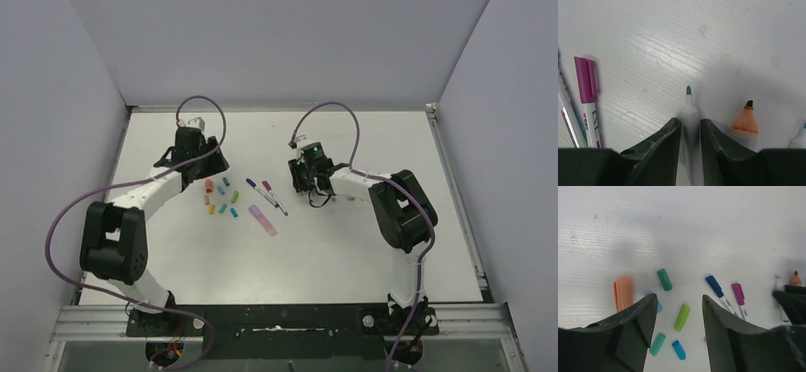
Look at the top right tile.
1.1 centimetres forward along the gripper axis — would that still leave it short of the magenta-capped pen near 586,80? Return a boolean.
true
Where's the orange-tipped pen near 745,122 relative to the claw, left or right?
right
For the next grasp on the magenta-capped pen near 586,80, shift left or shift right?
left
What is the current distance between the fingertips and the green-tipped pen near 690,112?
about 1.1 centimetres
